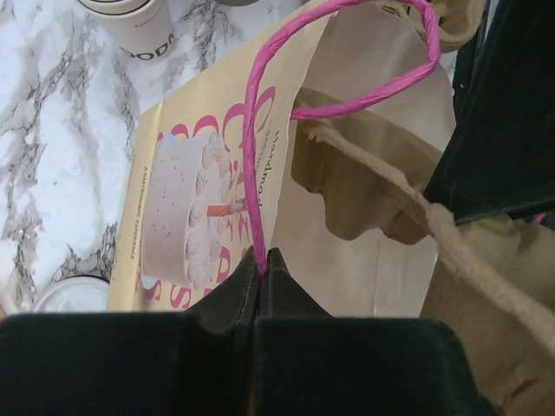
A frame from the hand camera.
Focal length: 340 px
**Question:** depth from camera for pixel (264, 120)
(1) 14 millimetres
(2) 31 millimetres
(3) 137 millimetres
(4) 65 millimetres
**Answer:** 3

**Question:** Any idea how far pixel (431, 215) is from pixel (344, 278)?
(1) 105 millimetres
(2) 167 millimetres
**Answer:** 2

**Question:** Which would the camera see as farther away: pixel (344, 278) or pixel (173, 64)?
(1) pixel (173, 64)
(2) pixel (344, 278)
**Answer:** 1

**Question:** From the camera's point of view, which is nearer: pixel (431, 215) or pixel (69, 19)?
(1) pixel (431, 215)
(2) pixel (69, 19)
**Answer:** 1

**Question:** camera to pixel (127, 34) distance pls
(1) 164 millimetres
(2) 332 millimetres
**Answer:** 2

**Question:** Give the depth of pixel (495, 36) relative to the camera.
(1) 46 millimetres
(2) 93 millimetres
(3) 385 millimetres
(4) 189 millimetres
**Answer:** 2

